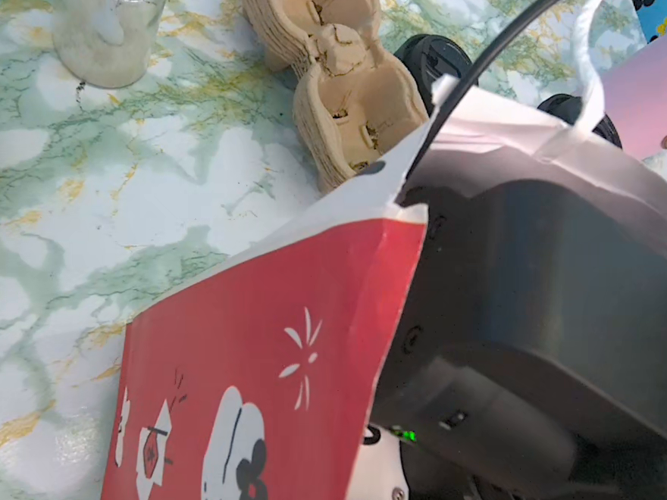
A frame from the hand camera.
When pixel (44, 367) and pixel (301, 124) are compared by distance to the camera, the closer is pixel (44, 367).
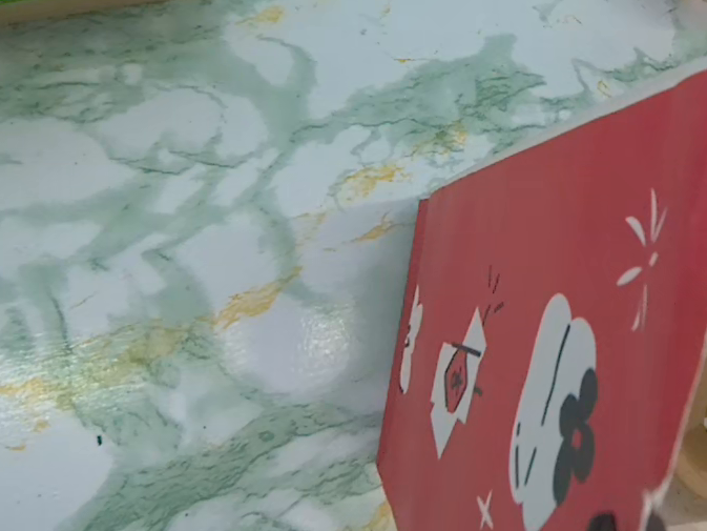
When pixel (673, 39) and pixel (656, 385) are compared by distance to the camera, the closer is pixel (656, 385).
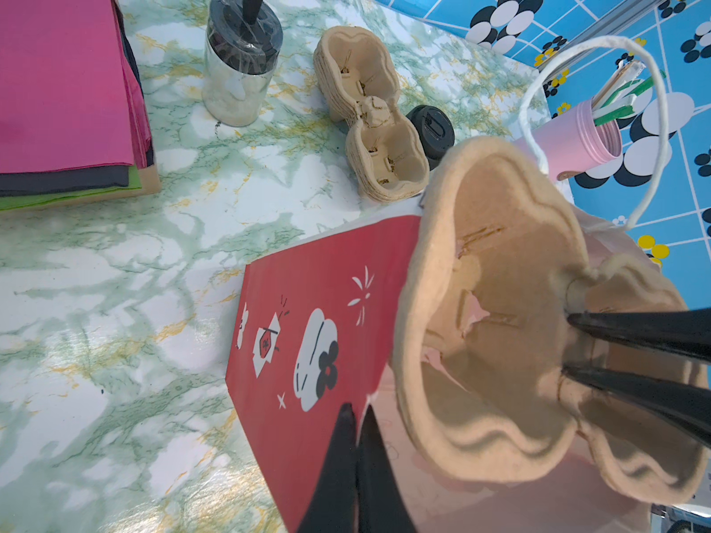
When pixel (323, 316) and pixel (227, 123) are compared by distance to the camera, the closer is pixel (323, 316).
